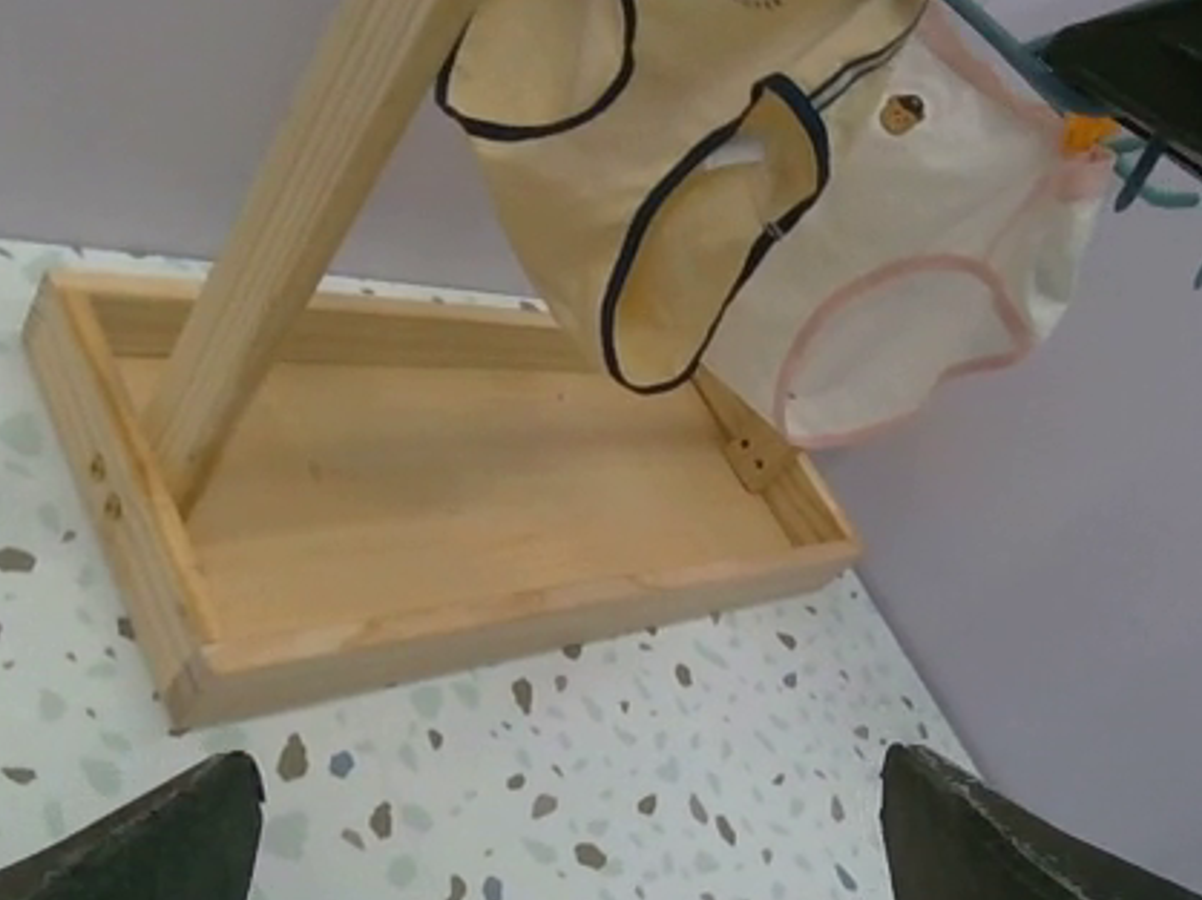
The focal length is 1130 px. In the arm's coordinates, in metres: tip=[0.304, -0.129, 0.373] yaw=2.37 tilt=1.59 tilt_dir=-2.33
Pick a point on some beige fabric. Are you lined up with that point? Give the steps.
Beige fabric: pixel (662, 76)
Going straight down, the gripper lands: below the image
Error right in the image ~ 0.063 m
Error up in the image ~ 0.390 m
Image right, in the arm's axes = (cos(yaw), sin(yaw)) = (cos(2.37), sin(2.37)) = (-0.717, 0.697)
Image up, in the arm's axes = (-sin(yaw), cos(yaw)) = (-0.697, -0.717)
Move = error right * image right + error up * image up = 0.063 * (-0.717, 0.697) + 0.390 * (-0.697, -0.717) = (-0.317, -0.236) m
Goal = tip + move = (0.304, -0.129) + (-0.317, -0.236) = (-0.013, -0.365) m
Distance to move = sqrt((-0.317)**2 + (-0.236)**2) = 0.395 m
Lined up (within 0.02 m)? 0.395 >= 0.02, so no
